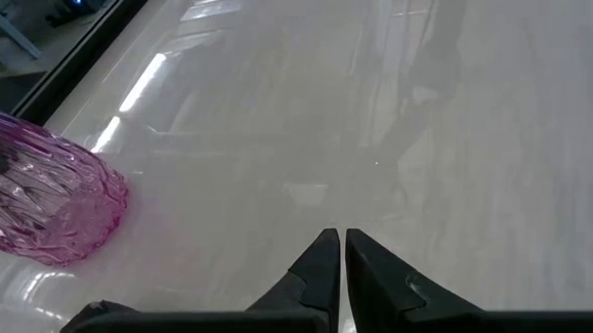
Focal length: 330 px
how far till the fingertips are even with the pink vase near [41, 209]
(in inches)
1.9 in
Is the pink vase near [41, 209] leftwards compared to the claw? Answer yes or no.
Yes
